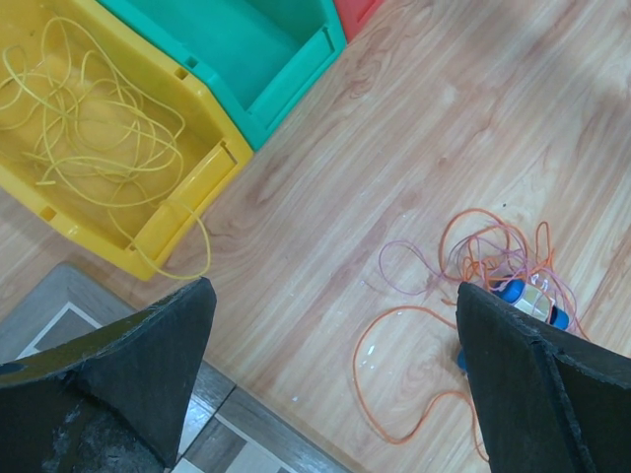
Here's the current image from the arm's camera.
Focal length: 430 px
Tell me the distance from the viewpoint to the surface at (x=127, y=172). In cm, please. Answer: 32.5 centimetres
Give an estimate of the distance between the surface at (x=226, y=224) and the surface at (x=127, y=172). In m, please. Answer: 0.081 metres
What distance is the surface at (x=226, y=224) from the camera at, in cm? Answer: 33.6 centimetres
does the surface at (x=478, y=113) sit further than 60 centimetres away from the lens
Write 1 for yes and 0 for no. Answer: 0
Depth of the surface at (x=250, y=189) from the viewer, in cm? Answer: 34.4 centimetres
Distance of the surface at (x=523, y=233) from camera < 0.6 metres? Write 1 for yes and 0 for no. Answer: 1
